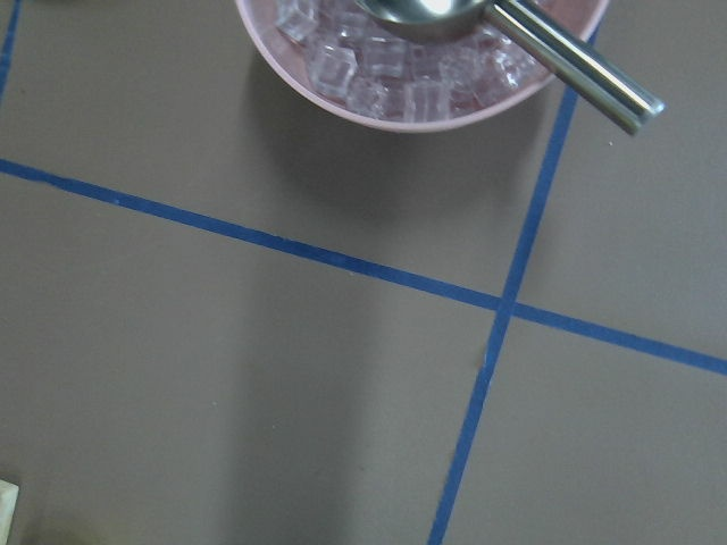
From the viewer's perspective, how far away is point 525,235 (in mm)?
359

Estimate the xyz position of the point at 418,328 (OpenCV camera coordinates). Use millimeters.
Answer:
(37, 41, 367)

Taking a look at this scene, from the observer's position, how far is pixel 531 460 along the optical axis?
36.4 cm

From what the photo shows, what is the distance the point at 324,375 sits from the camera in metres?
0.37

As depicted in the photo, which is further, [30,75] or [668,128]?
[30,75]

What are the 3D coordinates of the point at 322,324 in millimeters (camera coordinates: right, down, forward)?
(-30, 38, 373)

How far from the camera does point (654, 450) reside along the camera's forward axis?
0.36m

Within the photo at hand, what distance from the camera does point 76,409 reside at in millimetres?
389

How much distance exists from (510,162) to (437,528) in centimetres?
26.0

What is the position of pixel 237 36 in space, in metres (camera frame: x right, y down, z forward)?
(-0.090, -0.166, 0.372)

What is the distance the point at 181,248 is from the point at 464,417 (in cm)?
23.4

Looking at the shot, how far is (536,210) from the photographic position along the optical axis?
0.36 meters

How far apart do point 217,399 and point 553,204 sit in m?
0.27

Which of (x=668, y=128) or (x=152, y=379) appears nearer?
(x=668, y=128)

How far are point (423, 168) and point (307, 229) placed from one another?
0.09m

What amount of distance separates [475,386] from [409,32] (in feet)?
0.76

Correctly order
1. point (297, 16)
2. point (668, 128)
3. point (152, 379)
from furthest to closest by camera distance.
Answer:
1. point (152, 379)
2. point (668, 128)
3. point (297, 16)

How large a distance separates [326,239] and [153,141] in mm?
144

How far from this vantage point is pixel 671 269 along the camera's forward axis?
0.35m

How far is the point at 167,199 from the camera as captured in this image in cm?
37.9

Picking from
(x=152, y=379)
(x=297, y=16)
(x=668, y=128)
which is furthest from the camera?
(x=152, y=379)

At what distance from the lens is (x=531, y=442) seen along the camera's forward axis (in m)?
0.36
